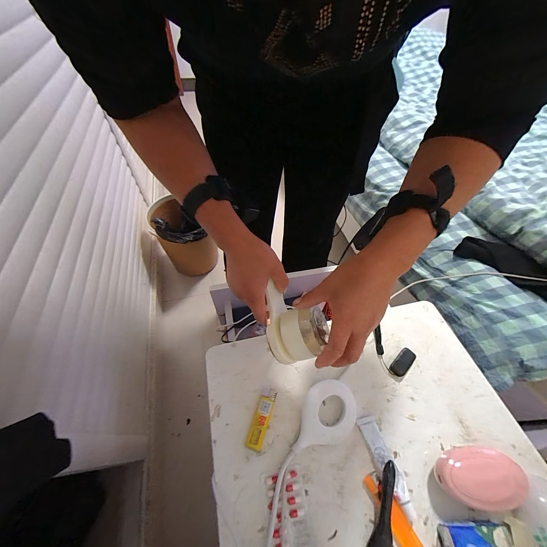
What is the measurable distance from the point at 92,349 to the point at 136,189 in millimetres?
724

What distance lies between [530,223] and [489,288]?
0.19 meters

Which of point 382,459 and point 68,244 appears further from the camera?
point 68,244

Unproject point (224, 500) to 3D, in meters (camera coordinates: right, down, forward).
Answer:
(-0.063, 0.292, 0.299)

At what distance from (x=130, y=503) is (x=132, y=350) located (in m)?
0.35

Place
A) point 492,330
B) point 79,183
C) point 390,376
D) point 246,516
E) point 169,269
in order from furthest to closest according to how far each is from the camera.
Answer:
1. point 169,269
2. point 79,183
3. point 492,330
4. point 390,376
5. point 246,516

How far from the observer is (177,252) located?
993 millimetres

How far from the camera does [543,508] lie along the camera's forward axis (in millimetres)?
300

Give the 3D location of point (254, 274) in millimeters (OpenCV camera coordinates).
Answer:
(-25, 2, 305)

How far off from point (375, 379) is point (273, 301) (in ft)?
0.77

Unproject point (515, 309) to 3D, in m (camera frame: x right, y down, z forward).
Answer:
(0.493, 0.072, 0.473)

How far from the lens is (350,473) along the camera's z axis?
1.061ft

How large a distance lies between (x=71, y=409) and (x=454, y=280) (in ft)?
2.68

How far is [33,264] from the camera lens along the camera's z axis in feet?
1.22

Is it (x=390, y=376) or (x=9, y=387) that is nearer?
(x=9, y=387)

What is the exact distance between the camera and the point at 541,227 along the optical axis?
51.7 cm

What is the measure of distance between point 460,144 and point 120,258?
2.618 ft

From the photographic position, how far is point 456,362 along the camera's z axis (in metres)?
0.42

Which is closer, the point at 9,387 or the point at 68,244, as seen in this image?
the point at 9,387

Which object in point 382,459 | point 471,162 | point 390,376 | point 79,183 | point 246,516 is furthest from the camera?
point 79,183

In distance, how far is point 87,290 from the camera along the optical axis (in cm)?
50.2

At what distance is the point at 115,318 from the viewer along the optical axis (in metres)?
0.60

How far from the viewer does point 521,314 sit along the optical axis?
0.47 meters
